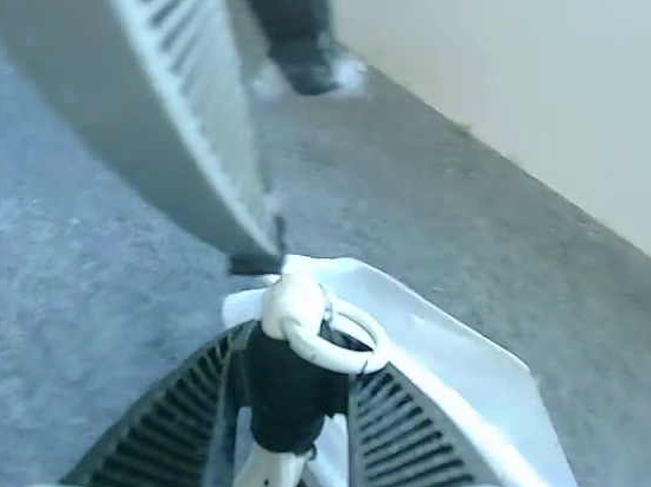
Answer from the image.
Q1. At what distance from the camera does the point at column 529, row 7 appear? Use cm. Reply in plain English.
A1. The point at column 529, row 7 has a depth from the camera of 46.8 cm.

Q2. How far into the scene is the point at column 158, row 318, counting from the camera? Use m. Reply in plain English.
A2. The distance from the camera to the point at column 158, row 318 is 0.296 m.

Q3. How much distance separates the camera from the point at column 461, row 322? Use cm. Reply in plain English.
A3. The point at column 461, row 322 appears at a camera distance of 35.6 cm.

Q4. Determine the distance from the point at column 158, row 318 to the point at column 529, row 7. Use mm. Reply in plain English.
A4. The Euclidean distance from the point at column 158, row 318 to the point at column 529, row 7 measures 406 mm.

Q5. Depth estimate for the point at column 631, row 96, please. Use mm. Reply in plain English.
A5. From where the picture was taken, the point at column 631, row 96 is about 435 mm away.

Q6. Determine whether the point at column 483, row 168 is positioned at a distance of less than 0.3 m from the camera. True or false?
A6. False

